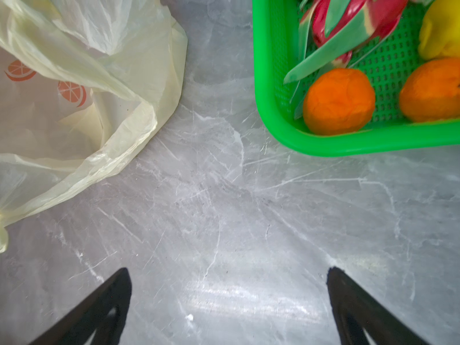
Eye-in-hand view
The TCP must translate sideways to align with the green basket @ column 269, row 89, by four centimetres right.
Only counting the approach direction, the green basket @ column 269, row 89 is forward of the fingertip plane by fourteen centimetres.
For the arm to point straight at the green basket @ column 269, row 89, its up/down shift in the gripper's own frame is seven centimetres up.
